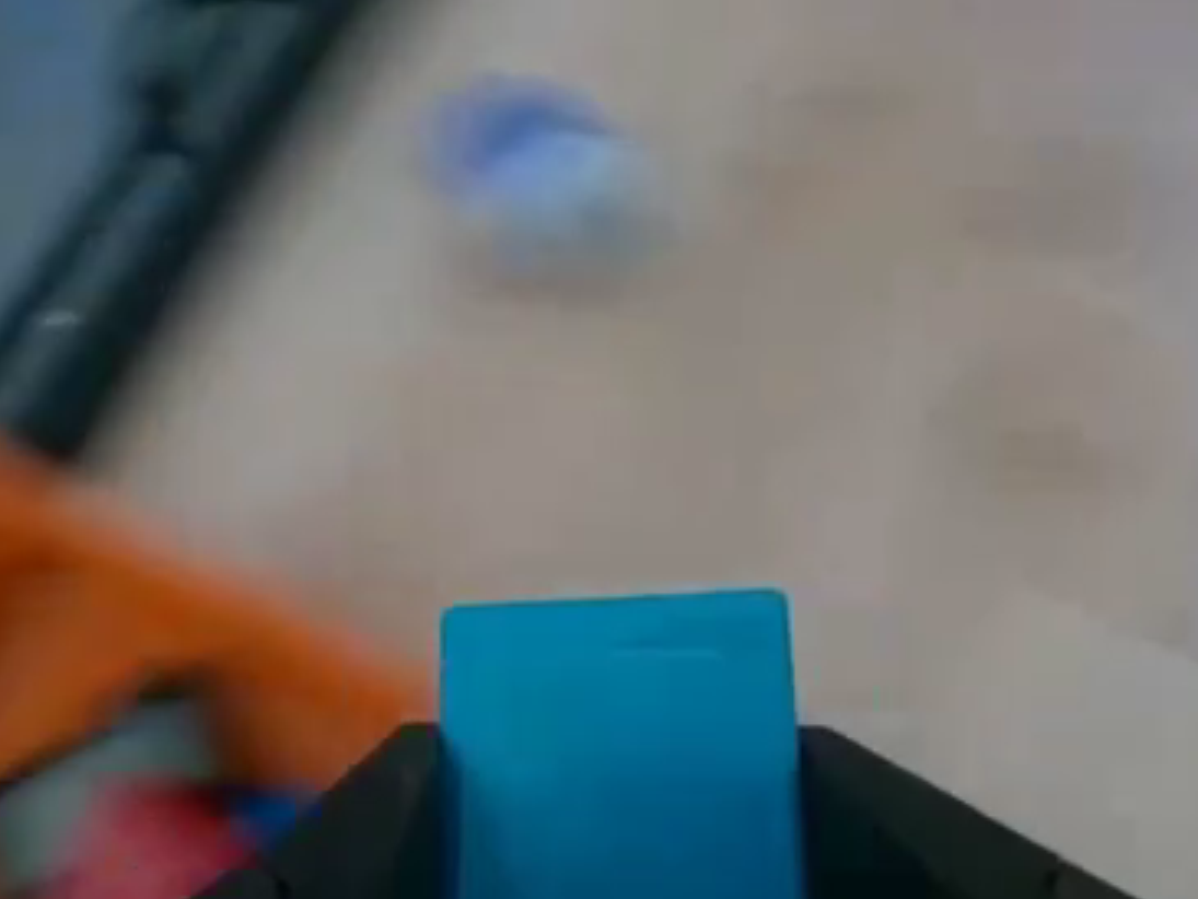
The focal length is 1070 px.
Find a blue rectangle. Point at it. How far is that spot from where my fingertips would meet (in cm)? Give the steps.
Where the fingertips would meet: pixel (612, 765), depth: about 11.0 cm
Blue rectangle: pixel (621, 848), depth: about 9.3 cm
Forward = object depth - fingertip depth = 9.3 - 11.0 = -1.7 cm
Right of the fingertips: about -0.1 cm
Down from the fingertips: about 0.4 cm
Distance = sqrt(forward^2 + right^2 + down^2) = sqrt((-1.7)^2 + (-0.1)^2 + 0.4^2) = 1.7 cm
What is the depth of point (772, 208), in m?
0.230
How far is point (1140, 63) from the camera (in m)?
0.214
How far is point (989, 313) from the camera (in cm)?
20.8
